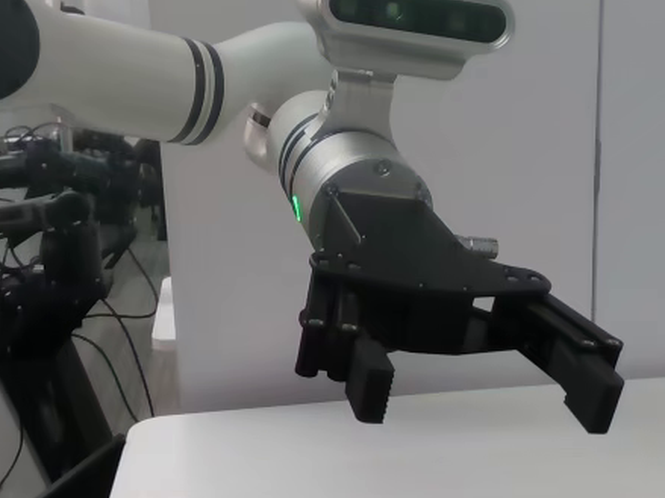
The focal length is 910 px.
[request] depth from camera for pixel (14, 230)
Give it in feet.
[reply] 4.9 feet
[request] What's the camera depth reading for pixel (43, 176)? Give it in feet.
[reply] 5.0 feet
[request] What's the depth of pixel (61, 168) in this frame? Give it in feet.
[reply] 5.0 feet
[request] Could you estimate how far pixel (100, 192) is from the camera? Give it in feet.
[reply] 5.1 feet
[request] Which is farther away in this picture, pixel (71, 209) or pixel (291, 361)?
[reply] pixel (71, 209)
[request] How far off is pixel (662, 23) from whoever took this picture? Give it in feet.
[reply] 2.7 feet
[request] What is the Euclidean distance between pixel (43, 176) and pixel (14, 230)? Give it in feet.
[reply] 0.3 feet
